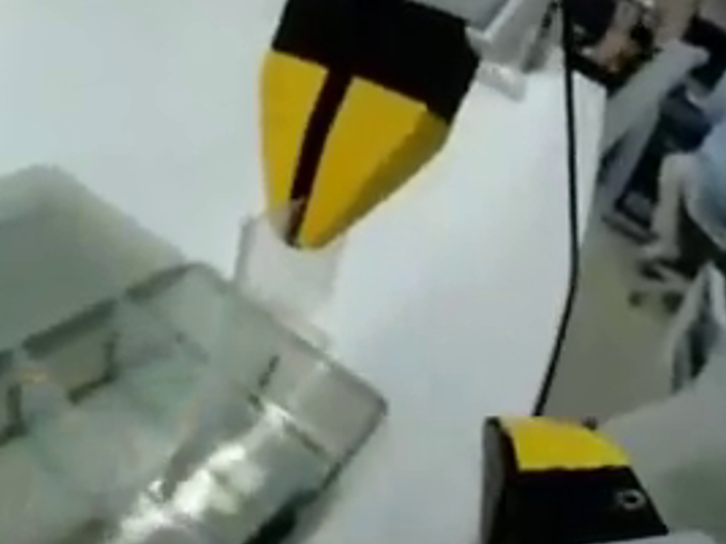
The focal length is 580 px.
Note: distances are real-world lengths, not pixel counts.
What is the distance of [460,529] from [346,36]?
239 mm

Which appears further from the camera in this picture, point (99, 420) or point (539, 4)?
point (99, 420)

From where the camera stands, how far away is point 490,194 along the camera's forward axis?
0.60 meters

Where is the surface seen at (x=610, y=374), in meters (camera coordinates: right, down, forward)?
(0.885, 0.373, 1.880)

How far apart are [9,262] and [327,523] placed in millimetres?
204

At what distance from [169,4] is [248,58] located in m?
0.19

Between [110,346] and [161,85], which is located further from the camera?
[161,85]

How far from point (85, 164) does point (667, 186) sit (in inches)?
108.15

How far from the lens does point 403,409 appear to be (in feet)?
1.05

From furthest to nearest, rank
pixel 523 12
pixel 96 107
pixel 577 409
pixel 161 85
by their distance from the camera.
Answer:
pixel 577 409
pixel 161 85
pixel 96 107
pixel 523 12

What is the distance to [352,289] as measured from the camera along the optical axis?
382 millimetres

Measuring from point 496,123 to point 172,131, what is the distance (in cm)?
52.2

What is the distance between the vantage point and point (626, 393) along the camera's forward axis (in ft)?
6.00

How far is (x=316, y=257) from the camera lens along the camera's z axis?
0.517 feet

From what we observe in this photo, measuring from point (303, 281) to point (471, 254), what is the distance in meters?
0.34

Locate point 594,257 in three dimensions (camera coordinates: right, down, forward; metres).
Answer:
(1.103, -0.032, 2.579)

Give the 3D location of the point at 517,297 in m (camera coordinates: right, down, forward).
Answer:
(0.128, 0.024, 0.462)

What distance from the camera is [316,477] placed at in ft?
0.69

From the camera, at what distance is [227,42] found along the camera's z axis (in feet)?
2.19

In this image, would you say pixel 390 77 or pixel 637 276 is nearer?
pixel 390 77

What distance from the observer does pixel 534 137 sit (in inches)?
32.96

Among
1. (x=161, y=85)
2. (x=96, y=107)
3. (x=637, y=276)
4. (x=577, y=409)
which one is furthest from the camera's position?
(x=637, y=276)

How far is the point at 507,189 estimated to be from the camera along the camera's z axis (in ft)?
2.06
